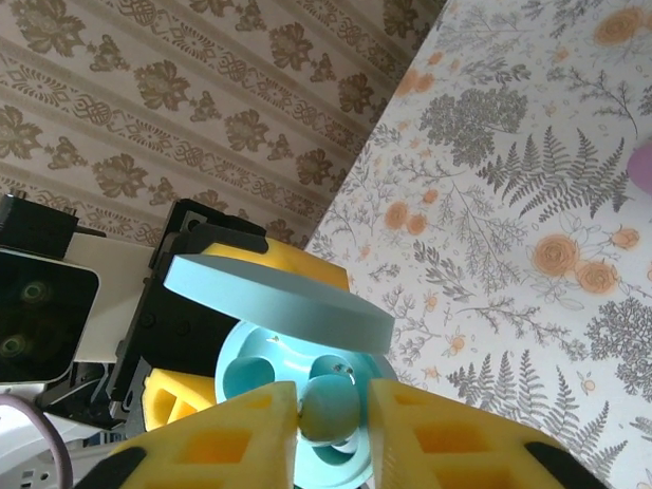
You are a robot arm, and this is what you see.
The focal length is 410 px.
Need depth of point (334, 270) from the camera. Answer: Estimated at 5.8 inches.
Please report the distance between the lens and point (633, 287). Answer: Looks like 13.0 inches.
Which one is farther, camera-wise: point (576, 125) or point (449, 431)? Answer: I'd go with point (576, 125).
